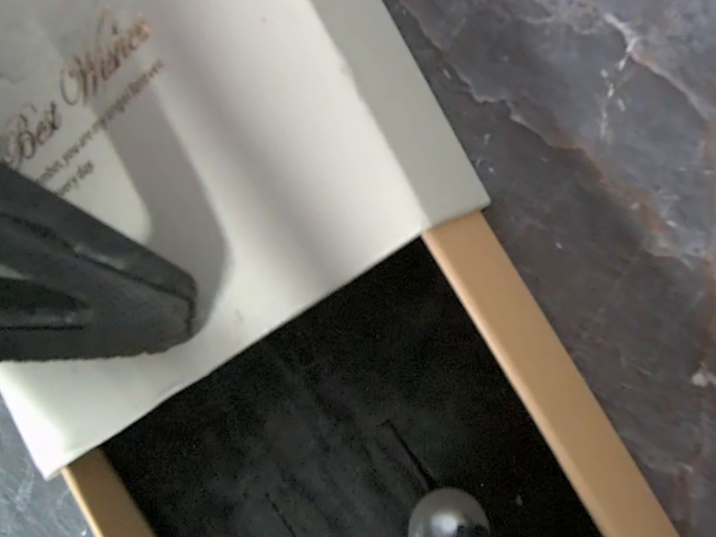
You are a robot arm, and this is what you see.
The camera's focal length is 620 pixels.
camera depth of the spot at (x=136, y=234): 10.6 cm.
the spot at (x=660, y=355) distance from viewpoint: 10.4 cm.
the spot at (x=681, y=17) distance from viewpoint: 9.5 cm.
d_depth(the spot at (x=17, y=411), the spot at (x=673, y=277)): 2.3 cm.
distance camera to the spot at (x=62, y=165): 11.2 cm.
